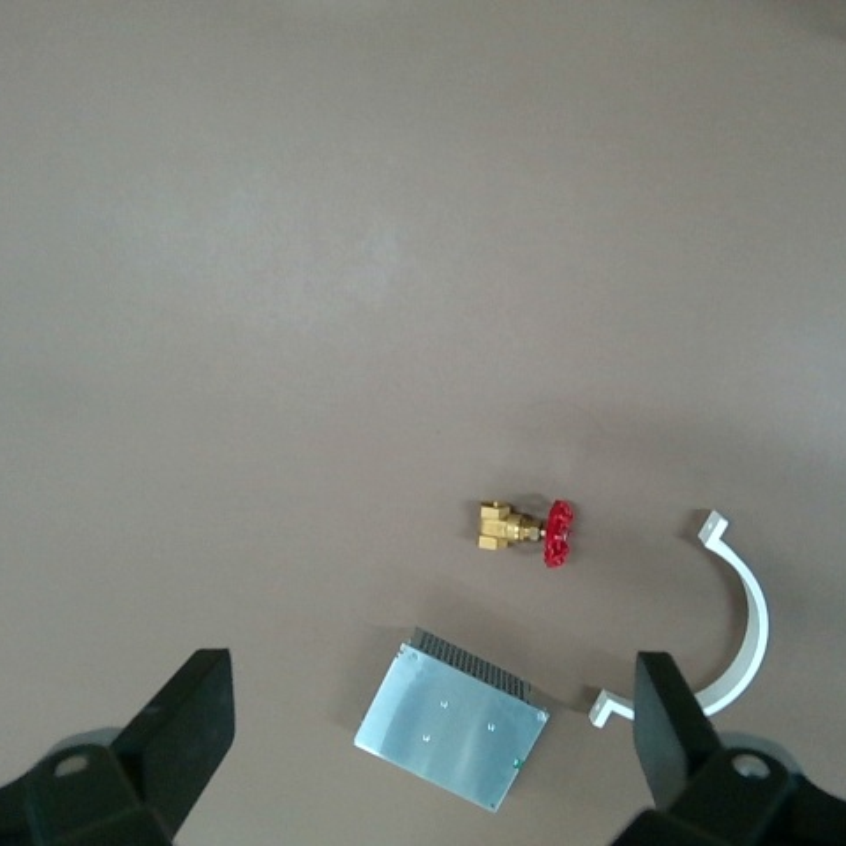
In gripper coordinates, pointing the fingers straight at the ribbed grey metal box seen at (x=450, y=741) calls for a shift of 1 centimeter left and 22 centimeters down.
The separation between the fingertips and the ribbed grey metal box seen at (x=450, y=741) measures 42 centimeters.
